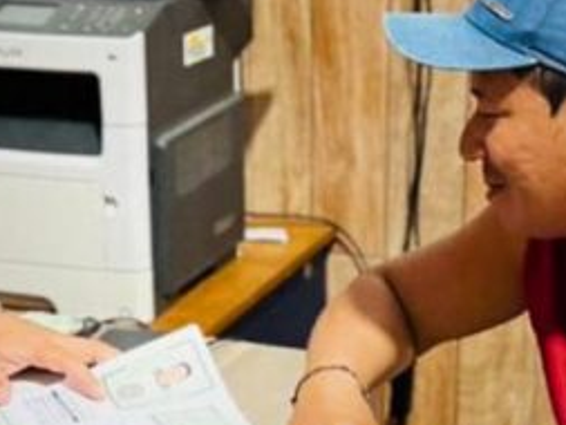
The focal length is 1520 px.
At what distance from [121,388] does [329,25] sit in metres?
1.23

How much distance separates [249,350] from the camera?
1.70m

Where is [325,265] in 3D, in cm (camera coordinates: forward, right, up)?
(277, 8, -10)

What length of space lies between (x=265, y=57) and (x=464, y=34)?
52.0 inches

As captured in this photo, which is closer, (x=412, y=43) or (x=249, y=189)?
(x=412, y=43)

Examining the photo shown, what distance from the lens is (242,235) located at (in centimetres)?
261

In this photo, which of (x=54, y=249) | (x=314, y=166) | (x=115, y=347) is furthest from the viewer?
(x=314, y=166)

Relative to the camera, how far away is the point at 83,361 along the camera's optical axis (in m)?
1.58

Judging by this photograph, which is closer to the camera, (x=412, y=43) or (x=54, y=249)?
(x=412, y=43)

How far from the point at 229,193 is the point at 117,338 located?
2.73ft

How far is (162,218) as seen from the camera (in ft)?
7.45

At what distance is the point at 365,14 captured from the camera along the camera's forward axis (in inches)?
102

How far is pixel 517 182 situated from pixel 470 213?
1.26 meters

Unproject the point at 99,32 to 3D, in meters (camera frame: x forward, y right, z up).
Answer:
(2.18, -0.26, 0.26)

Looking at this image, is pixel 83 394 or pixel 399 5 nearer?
pixel 83 394

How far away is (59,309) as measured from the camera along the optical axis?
234 centimetres

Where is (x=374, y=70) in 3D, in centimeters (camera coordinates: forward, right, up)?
(263, 16, 24)

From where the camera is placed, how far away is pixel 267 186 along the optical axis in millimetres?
2766

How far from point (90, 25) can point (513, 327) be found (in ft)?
3.15

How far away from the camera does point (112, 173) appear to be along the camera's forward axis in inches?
87.4

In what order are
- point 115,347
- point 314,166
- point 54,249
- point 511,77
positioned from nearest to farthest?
1. point 511,77
2. point 115,347
3. point 54,249
4. point 314,166

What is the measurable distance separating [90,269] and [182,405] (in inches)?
32.0

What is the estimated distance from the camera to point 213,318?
91.1 inches
